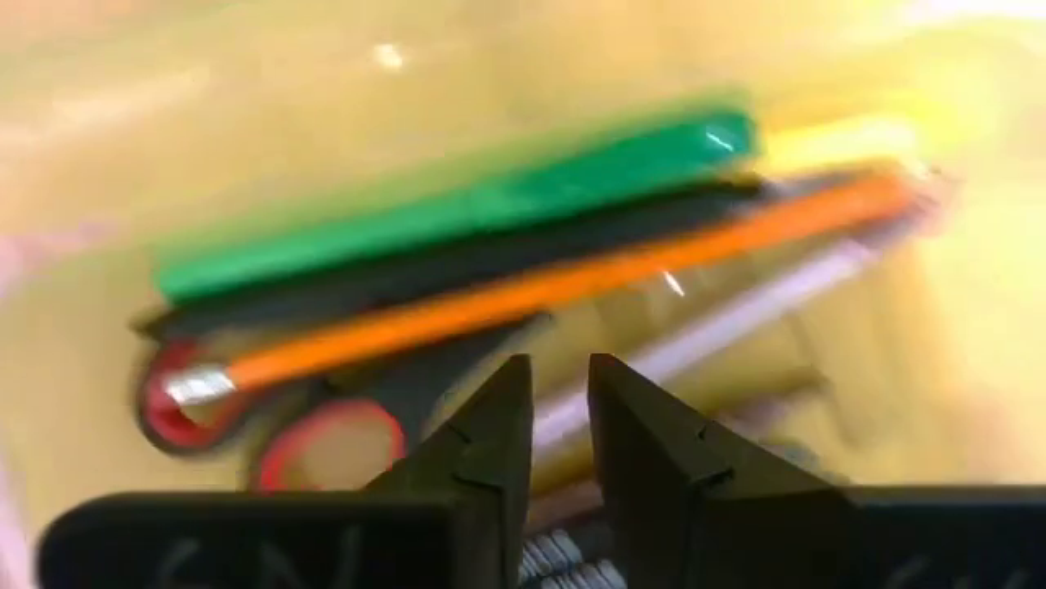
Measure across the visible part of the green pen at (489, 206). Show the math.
True size ~ 14.3 cm
Opposite edges: (168, 299), (752, 130)
Size in the image = sqrt((752 - 168)**2 + (299 - 130)**2) = 608 px
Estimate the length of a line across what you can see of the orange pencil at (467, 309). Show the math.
True size ~ 19.1 cm
Opposite edges: (168, 393), (913, 185)
Size in the image = sqrt((913 - 168)**2 + (393 - 185)**2) = 773 px
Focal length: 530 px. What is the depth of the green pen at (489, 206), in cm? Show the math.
Depth = focal length * true size / size in the image = 530 * 14.3 / 608 = 12.5 cm
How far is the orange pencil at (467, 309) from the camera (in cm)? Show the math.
Depth = focal length * true size / size in the image = 530 * 19.1 / 773 = 13.1 cm
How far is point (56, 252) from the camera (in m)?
0.143
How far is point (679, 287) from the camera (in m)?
0.130
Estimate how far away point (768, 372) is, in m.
0.136
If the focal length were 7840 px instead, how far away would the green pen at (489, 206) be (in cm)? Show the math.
Depth = focal length * true size / size in the image = 7840 * 14.3 / 608 = 184.4 cm
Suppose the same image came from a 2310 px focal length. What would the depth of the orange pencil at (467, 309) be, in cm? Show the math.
Depth = focal length * true size / size in the image = 2310 * 19.1 / 773 = 57.1 cm
